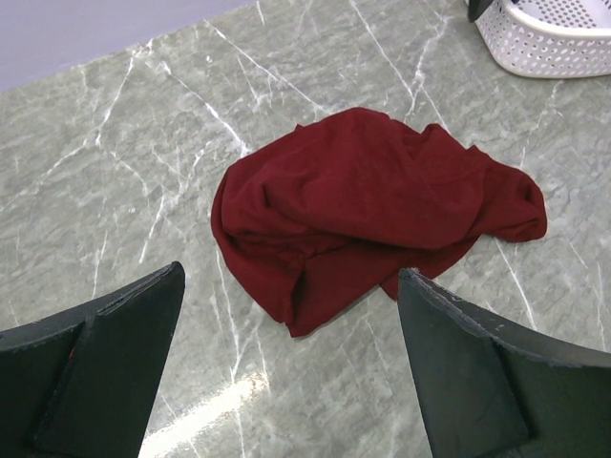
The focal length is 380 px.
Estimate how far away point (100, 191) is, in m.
0.420
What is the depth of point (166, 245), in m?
0.388
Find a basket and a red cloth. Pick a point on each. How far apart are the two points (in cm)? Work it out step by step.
Basket: at (537, 38), depth ≈ 44.9 cm
Red cloth: at (357, 197), depth ≈ 32.7 cm
Offset across the image ≈ 31.4 cm
Depth offset = 44.9 - 32.7 = 12.2 cm
Straight-line distance = sqrt(offset across the image^2 + depth offset^2) = sqrt(31.4^2 + 12.2^2) = 33.7 cm
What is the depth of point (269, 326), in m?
0.348
